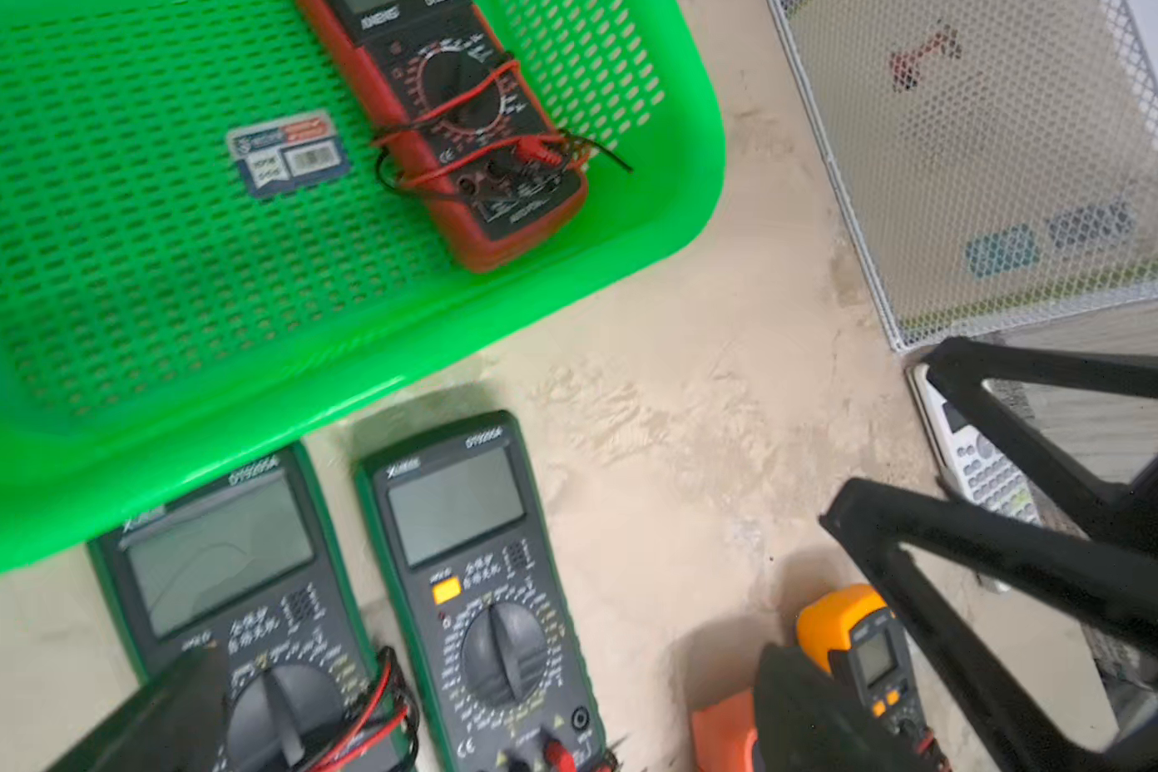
(1) Compared with the spot now at the image centre, does the bright green basket seen at 30,322 slip out of the picture earlier or later when the camera turns left?
Solution: later
(2) If the gripper ignored the item closer to the image's bottom edge, which of the black multimeter seen at 446,492 or the orange multimeter seen at 473,141 would it pick?
Solution: the orange multimeter
(3) Which image half, right or left, should the arm drop a lid in so it is on the other side from the part of the bright green basket seen at 30,322?
Solution: right
